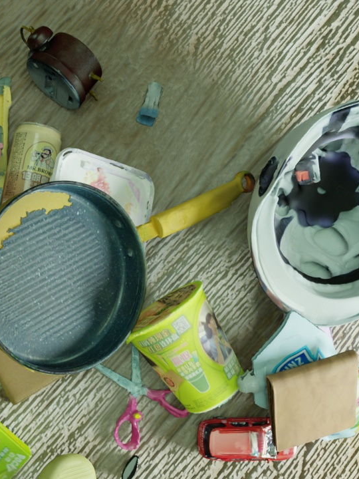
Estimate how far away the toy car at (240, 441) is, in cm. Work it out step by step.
Edge pixels: (197, 447), (296, 447)
True size parallel to the image plane ≈ 11.7 cm
Size in pixels = 296 - 197 = 99 px
Focal length ≈ 610 px
Depth = focal length · true size / size in pixels = 610 · 11.7 / 99 = 72.1 cm
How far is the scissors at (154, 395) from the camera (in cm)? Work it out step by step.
Edge pixels: (94, 367), (139, 438)
True size parallel to the image plane ≈ 10.1 cm
Size in pixels = √((139 - 94)² + (438 - 367)²) = 84 px
Depth = focal length · true size / size in pixels = 610 · 10.1 / 84 = 73.3 cm
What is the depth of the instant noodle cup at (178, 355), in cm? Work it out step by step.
Edge pixels: (158, 299), (213, 409)
True size parallel to the image plane ≈ 14.2 cm
Size in pixels = √((213 - 158)² + (409 - 299)²) = 123 px
Depth = focal length · true size / size in pixels = 610 · 14.2 / 123 = 70.4 cm
